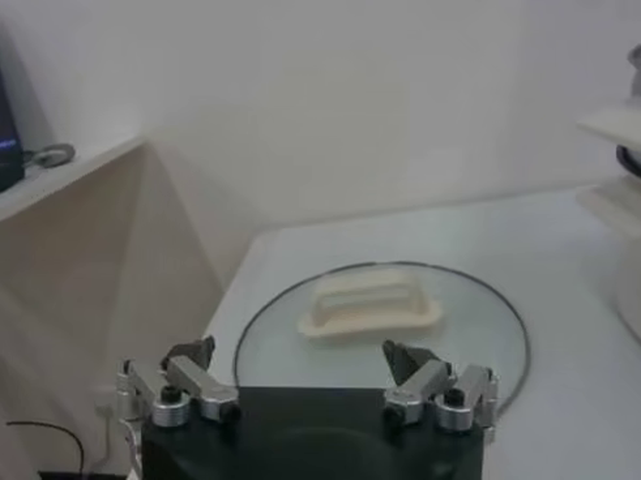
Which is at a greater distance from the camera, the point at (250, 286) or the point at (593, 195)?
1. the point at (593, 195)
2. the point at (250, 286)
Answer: 2. the point at (250, 286)
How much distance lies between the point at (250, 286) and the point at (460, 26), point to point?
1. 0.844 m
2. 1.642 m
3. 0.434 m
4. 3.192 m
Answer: 3. 0.434 m
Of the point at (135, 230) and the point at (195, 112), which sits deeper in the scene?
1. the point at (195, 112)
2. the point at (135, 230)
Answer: 2. the point at (135, 230)
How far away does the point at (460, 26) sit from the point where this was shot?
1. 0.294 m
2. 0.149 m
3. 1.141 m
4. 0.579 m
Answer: 4. 0.579 m
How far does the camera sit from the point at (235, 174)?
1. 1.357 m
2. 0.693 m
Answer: 2. 0.693 m
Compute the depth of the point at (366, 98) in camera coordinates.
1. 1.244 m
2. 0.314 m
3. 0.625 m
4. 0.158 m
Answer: 3. 0.625 m
